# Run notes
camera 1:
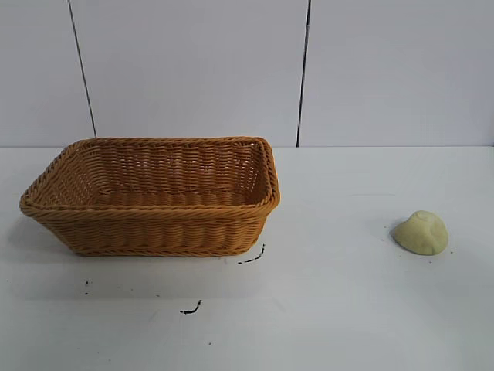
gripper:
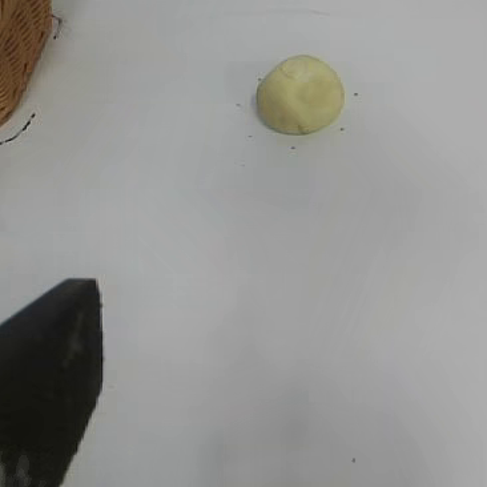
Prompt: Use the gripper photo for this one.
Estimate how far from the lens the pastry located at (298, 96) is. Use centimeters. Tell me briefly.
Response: Depth: 46.8 cm.

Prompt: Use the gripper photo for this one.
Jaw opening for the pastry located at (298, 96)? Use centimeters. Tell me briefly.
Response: Somewhere near 6.4 cm.

